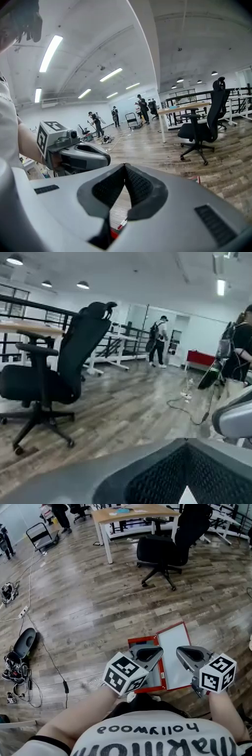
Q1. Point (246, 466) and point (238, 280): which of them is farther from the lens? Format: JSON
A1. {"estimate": "point (238, 280)"}

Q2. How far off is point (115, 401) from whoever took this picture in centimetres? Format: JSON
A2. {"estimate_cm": 223}

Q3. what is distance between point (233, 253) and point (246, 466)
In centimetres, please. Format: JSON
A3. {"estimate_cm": 355}

